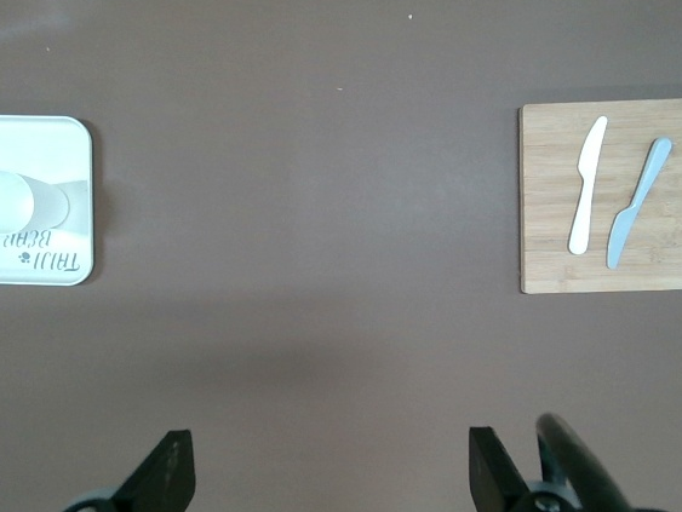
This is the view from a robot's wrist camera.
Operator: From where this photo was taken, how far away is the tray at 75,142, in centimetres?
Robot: 62.4 cm
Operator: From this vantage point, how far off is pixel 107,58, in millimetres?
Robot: 620 mm
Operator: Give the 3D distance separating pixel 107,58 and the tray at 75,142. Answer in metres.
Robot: 0.116 m
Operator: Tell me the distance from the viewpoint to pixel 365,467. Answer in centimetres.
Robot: 62.9 cm
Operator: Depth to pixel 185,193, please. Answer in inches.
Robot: 24.5 in
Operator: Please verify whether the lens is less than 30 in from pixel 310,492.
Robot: yes
